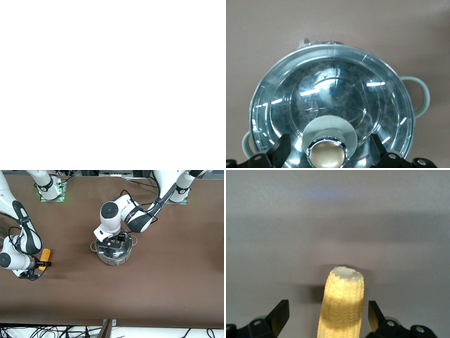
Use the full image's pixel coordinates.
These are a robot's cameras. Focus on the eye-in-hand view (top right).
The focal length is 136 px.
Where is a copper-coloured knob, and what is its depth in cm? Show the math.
Pixel: (328, 154)
Edge pixels: (309, 154), (345, 154)
Size in the image = 345 − 309 = 36 px
True size ≈ 3.7 cm
Depth = focal length × true size ÷ size in the image = 136 × 3.7 ÷ 36 = 14.0 cm
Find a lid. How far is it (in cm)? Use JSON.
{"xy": [331, 91], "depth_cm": 21.1}
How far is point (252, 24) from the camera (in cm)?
30.7
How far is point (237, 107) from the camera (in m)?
0.342
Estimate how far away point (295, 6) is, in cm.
29.9
